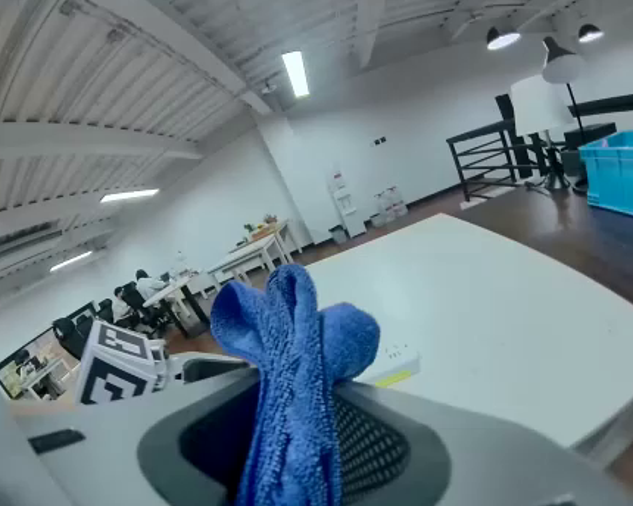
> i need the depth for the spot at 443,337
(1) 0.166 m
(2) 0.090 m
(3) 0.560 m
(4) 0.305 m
(4) 0.305 m
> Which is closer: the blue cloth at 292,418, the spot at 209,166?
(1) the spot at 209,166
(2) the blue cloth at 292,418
(2) the blue cloth at 292,418
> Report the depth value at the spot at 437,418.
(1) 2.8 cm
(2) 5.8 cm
(2) 5.8 cm
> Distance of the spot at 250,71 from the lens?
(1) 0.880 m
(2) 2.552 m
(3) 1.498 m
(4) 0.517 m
(2) 2.552 m
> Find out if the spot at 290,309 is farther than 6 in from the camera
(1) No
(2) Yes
(1) No
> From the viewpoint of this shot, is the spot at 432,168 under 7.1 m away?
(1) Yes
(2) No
(1) Yes
